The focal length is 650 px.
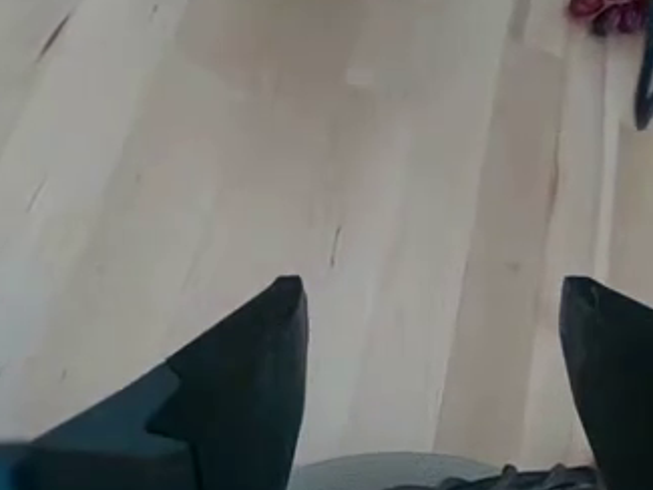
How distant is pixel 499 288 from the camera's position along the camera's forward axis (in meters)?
0.359

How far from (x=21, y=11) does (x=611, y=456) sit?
0.330m

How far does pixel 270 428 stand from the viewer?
0.081m

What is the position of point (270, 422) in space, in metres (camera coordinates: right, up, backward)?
(-0.007, -0.021, -0.081)

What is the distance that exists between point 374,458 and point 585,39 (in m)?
0.312

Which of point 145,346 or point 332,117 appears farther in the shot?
point 332,117

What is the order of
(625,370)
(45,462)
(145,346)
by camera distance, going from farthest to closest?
(145,346)
(625,370)
(45,462)

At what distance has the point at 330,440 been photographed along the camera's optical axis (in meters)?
0.310

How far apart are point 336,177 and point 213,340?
0.882 feet

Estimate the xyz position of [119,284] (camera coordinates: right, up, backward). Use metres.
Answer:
(-0.092, -0.017, -0.301)

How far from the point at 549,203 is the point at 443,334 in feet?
0.366

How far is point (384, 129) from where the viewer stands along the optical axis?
363mm

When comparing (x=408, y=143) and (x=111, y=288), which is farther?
(x=408, y=143)

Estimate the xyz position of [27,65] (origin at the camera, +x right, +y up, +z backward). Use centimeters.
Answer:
(-14.1, 8.5, -31.4)

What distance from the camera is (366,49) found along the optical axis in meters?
0.374

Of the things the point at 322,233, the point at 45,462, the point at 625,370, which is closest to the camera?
the point at 45,462

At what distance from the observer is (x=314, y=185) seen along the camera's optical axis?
0.342 metres

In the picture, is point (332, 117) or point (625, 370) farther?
point (332, 117)

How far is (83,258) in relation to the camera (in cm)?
29.9

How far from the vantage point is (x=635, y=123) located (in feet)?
1.392

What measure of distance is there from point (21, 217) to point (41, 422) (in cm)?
8.8

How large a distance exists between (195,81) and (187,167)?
4.8 cm

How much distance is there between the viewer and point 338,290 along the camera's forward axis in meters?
0.331
